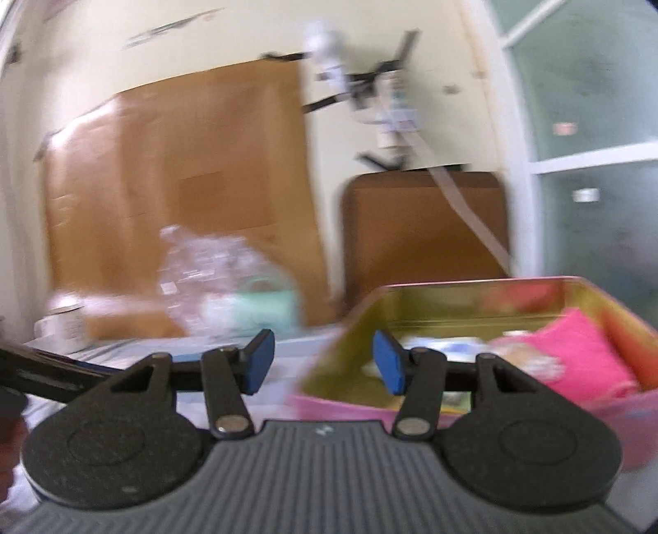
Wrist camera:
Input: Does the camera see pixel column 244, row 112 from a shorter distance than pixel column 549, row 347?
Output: No.
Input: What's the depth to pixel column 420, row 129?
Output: 538 millimetres.
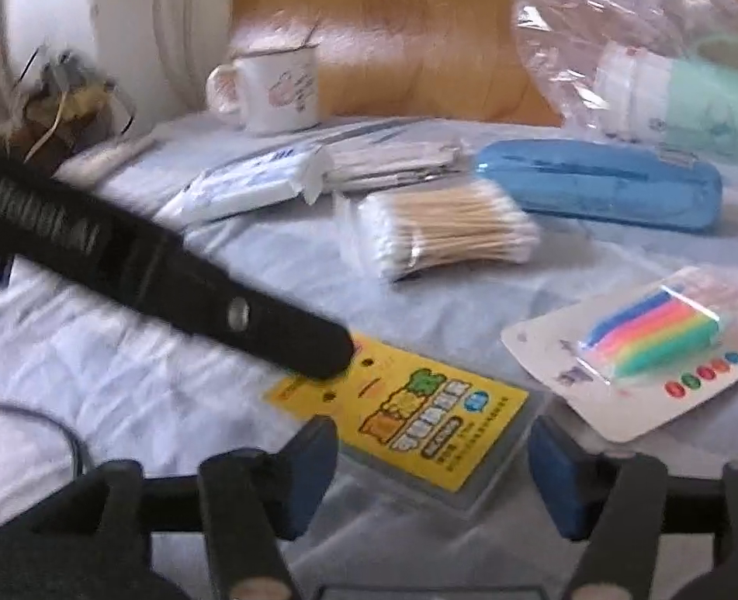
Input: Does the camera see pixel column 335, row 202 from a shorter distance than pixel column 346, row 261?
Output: No.
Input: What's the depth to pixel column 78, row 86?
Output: 717 millimetres.
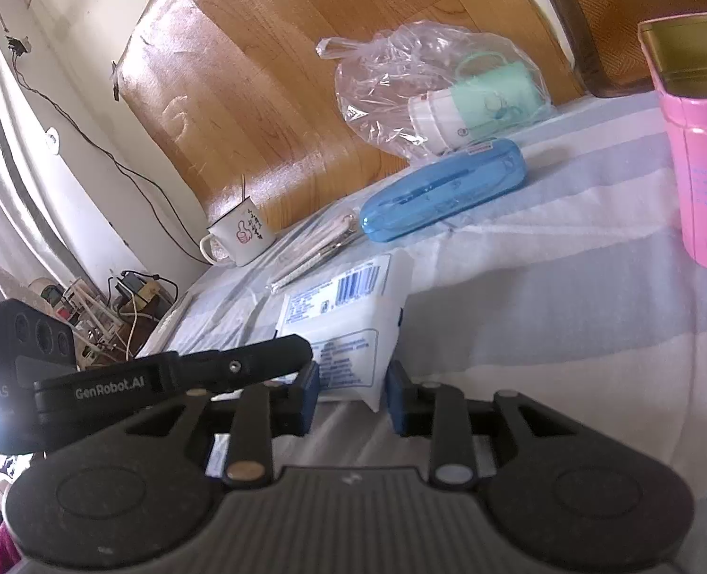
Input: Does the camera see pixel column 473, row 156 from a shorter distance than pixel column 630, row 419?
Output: No.
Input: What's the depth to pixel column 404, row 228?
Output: 268 millimetres.
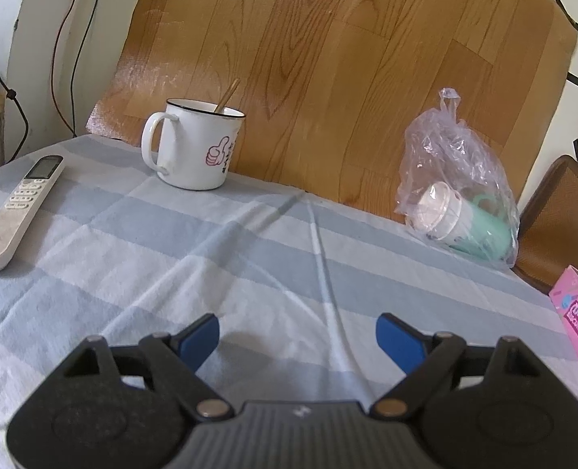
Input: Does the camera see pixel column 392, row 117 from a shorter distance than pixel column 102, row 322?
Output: No.
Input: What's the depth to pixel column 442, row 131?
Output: 359 millimetres.
